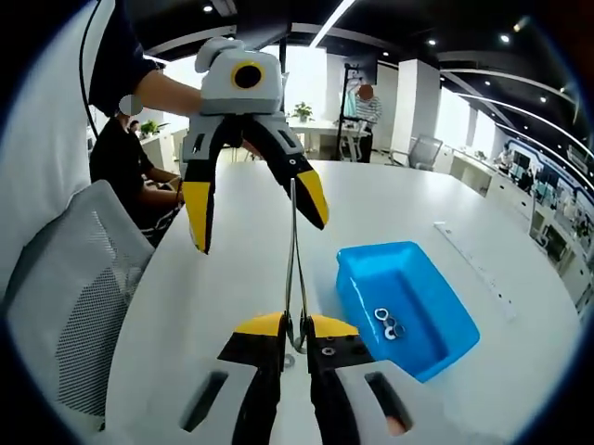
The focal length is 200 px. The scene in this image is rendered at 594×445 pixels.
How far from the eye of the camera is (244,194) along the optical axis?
452 mm

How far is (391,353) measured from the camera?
15.9cm

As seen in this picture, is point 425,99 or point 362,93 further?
point 425,99

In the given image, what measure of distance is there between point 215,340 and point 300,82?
14.380 ft

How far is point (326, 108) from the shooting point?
3605 mm

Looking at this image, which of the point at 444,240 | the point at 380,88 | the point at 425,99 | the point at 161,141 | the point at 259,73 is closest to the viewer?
the point at 259,73

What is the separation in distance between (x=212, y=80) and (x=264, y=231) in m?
0.251

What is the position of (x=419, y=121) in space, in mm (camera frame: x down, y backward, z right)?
(-2204, -3102, 2531)

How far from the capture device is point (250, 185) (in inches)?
19.56

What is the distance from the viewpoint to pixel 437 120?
3.093 metres

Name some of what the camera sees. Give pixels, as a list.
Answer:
- office chair (79, 307)
- tweezers (294, 243)

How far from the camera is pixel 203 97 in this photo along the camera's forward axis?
0.129m

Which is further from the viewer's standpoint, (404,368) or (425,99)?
(425,99)

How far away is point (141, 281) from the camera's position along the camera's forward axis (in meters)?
0.212

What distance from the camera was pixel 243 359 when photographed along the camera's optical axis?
0.060m

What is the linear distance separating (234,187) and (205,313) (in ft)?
1.176

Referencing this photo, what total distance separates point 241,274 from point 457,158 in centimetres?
318.4

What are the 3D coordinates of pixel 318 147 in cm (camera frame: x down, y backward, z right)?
(-118.7, -276.5, 30.9)
